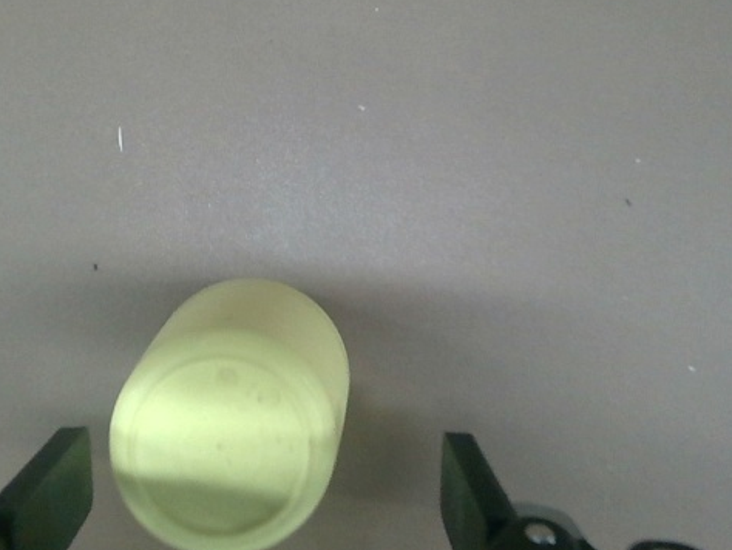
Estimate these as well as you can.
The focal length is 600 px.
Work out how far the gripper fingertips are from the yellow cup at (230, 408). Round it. 3 cm
